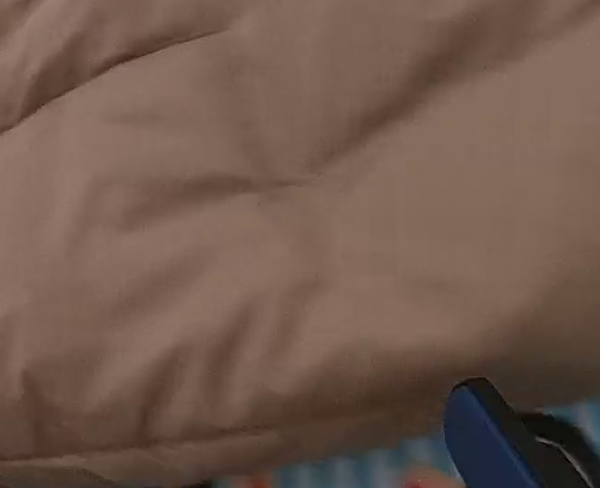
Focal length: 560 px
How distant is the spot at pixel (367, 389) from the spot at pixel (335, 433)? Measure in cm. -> 2.1
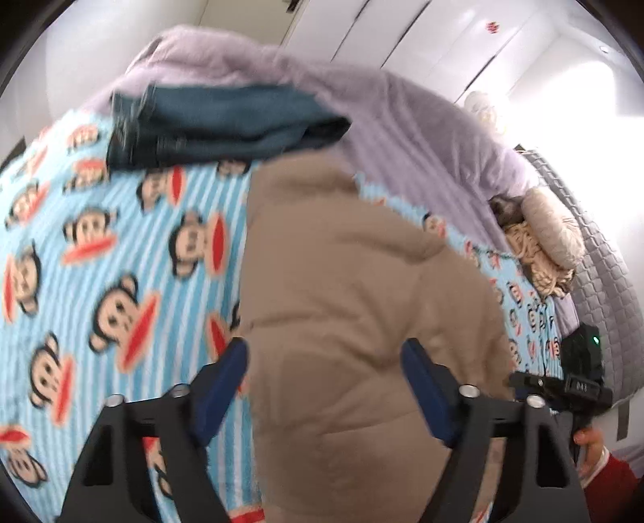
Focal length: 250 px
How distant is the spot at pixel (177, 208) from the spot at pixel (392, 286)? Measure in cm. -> 26.3
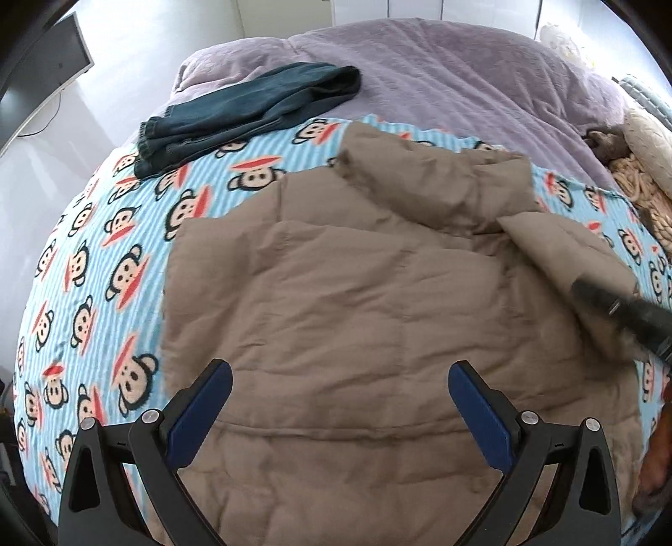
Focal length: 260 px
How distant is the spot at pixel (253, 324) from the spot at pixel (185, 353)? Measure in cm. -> 6.3
